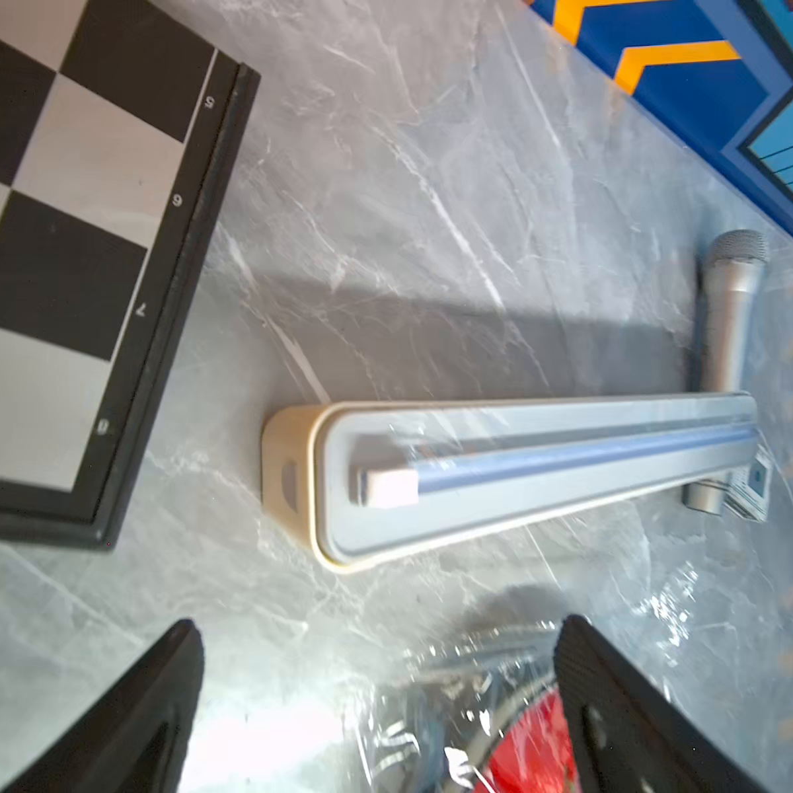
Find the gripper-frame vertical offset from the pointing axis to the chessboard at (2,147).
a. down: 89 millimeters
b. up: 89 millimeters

b

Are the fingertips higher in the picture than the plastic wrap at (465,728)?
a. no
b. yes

b

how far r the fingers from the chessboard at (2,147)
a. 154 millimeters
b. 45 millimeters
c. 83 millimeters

a

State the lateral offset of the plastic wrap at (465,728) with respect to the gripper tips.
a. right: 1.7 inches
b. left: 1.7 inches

a

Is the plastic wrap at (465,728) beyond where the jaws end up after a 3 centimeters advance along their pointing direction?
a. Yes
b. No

a

